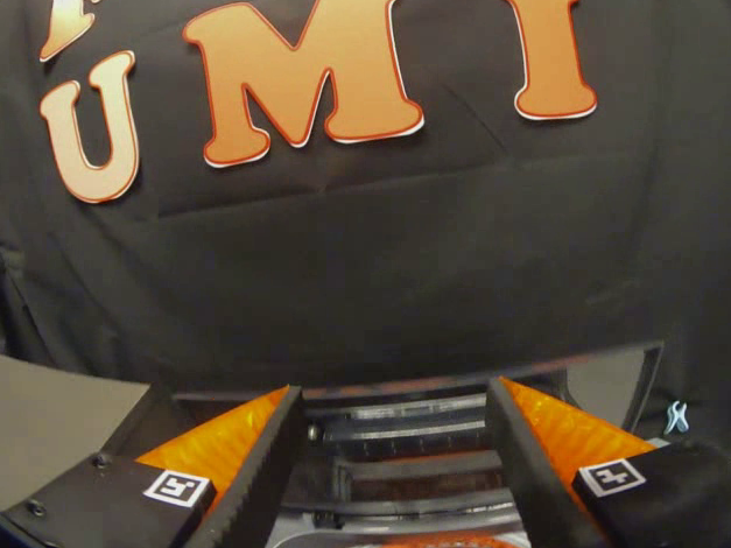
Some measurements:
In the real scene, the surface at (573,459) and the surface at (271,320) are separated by 0.712 m, point to point.
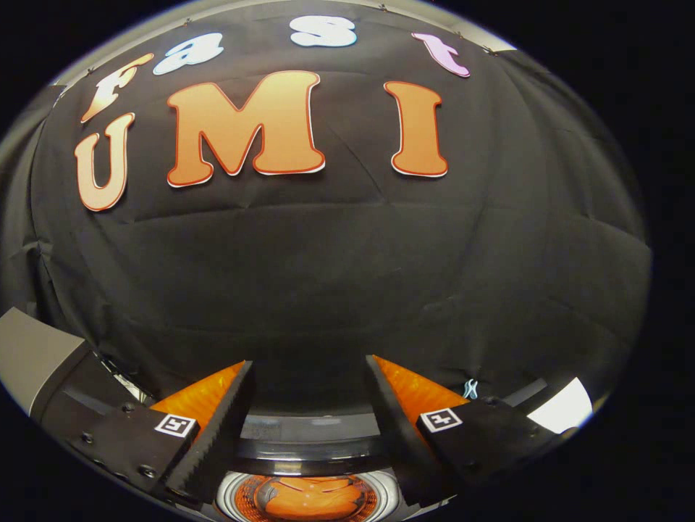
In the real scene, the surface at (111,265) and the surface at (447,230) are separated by 1.043 m, point to point.
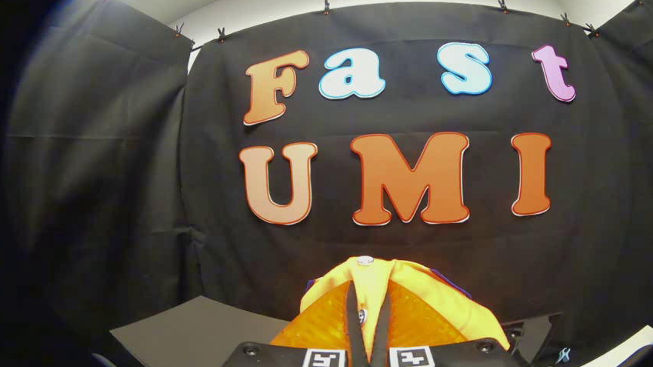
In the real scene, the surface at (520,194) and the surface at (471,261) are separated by 0.311 m, point to point.
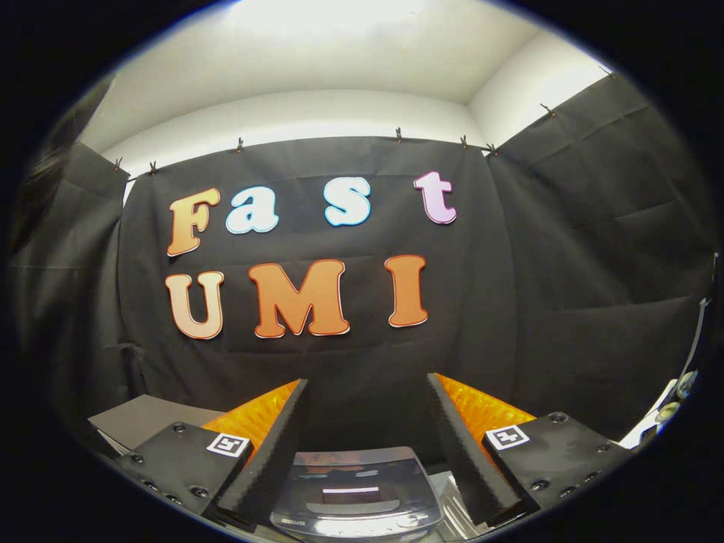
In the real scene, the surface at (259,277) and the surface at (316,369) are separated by 0.473 m, point to point.
